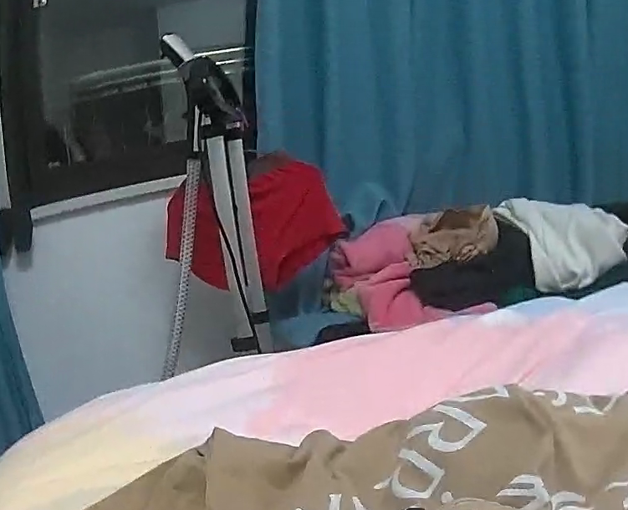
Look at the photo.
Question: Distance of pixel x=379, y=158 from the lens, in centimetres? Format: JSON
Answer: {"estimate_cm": 168.0}

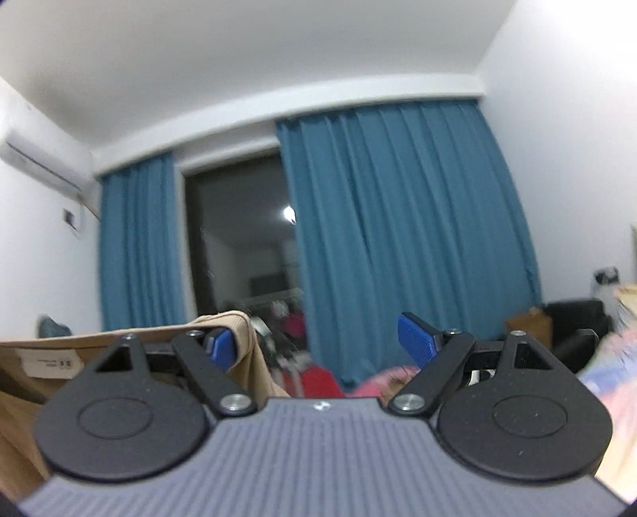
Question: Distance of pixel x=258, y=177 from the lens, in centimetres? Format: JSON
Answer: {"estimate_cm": 211.2}

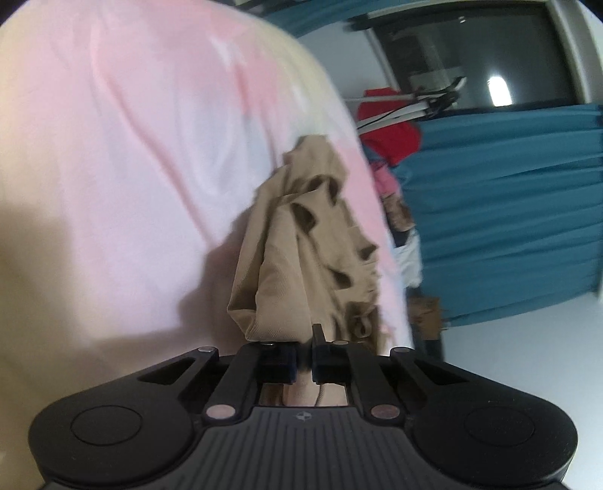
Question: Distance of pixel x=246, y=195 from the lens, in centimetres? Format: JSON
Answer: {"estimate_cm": 22.4}

